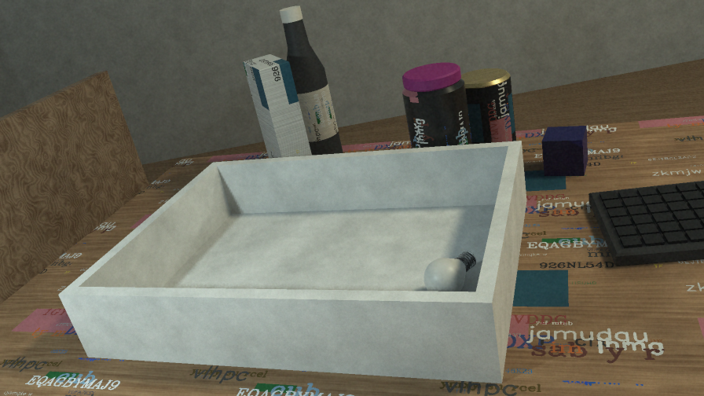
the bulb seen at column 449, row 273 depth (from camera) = 56.2 centimeters
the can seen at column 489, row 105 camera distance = 80.6 centimeters
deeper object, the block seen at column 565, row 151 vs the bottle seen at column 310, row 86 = the bottle
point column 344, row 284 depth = 63.8 centimeters
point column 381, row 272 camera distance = 64.4 centimeters
